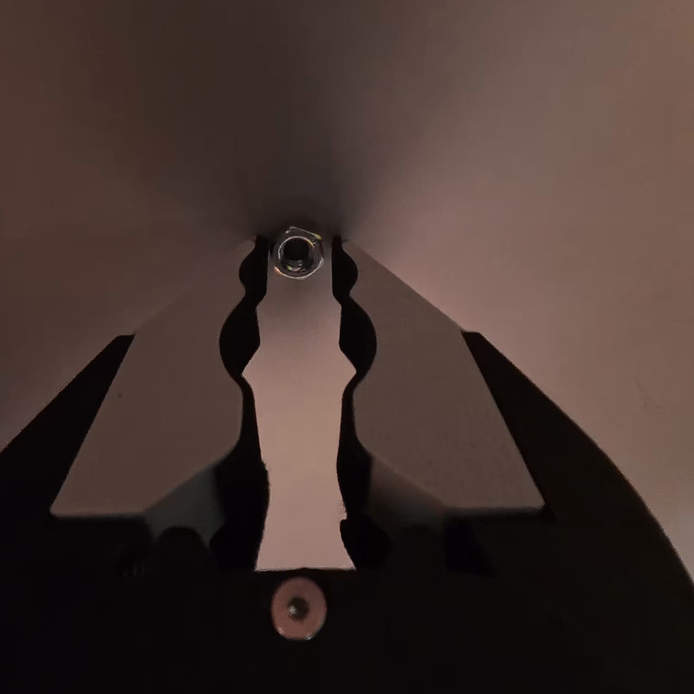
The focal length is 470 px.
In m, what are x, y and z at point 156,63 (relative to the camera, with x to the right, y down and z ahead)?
(-0.054, -0.080, 0.117)

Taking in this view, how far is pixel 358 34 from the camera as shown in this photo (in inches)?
4.77

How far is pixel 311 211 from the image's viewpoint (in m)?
0.147

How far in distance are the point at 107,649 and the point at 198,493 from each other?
0.071 feet

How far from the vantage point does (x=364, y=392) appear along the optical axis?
0.083m

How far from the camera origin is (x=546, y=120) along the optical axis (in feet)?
0.466

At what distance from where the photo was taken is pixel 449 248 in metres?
0.161

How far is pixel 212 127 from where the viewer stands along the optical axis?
128 mm

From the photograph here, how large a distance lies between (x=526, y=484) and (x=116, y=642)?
54 mm

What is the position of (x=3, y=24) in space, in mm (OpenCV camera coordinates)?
(-92, -86, 106)

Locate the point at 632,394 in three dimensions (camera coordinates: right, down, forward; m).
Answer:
(0.115, 0.017, 0.208)

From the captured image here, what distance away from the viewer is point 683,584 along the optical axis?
6.4 cm

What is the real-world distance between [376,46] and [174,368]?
10.5 centimetres

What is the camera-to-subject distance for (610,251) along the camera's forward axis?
0.170 metres

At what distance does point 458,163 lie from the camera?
145 millimetres

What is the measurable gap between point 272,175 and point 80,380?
0.087 metres
